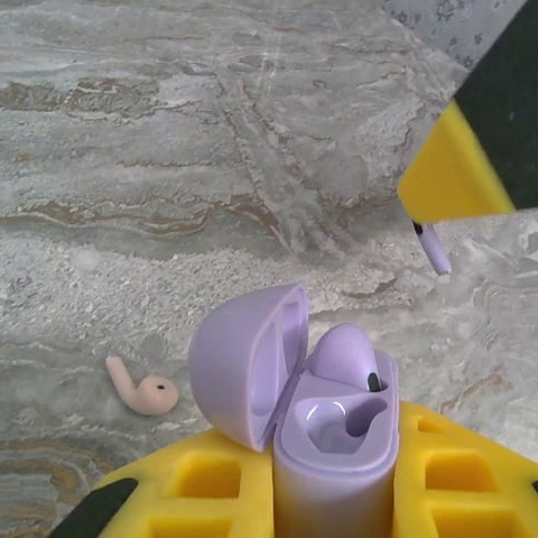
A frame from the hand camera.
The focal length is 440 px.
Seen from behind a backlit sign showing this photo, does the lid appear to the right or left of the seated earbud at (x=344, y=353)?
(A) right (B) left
A
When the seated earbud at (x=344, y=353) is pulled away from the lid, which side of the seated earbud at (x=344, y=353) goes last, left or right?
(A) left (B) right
A
